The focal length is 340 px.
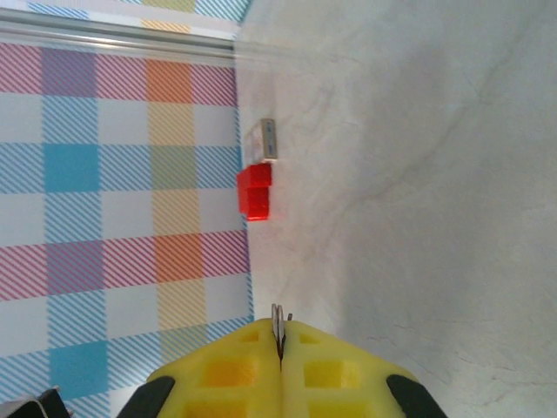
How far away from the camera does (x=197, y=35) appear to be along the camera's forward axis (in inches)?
26.55

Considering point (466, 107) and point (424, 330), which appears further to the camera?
point (424, 330)

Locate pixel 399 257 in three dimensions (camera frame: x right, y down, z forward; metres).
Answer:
(0.096, 0.036, 0.263)

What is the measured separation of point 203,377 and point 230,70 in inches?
29.31

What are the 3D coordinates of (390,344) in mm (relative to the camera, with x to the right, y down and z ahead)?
(94, 109, 277)

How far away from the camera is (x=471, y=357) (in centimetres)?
20.8

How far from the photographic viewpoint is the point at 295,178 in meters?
0.428

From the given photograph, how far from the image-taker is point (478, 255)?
0.201 m

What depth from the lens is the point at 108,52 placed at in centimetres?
64.3

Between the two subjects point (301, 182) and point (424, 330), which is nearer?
point (424, 330)

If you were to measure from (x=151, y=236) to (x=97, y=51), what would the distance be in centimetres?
36.1

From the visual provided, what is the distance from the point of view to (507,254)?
184 mm

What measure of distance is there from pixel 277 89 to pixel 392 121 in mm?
244

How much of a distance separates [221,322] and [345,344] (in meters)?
0.630

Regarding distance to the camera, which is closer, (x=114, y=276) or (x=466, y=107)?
(x=466, y=107)

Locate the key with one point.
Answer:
[277, 320]

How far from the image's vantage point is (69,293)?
1.899ft

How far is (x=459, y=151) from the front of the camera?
0.684 feet
